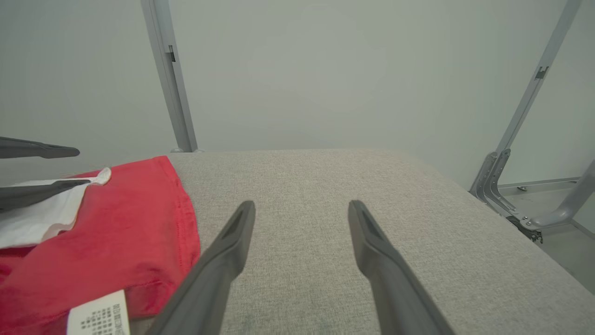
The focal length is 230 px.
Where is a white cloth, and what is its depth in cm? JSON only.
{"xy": [42, 226], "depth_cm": 17.0}
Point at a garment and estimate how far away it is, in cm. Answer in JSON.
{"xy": [62, 264], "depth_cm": 14.4}
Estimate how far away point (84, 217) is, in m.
0.183
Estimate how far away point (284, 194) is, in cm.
25.9
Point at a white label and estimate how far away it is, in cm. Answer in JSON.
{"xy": [98, 318], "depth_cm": 11.4}
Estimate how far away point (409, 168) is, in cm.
35.6
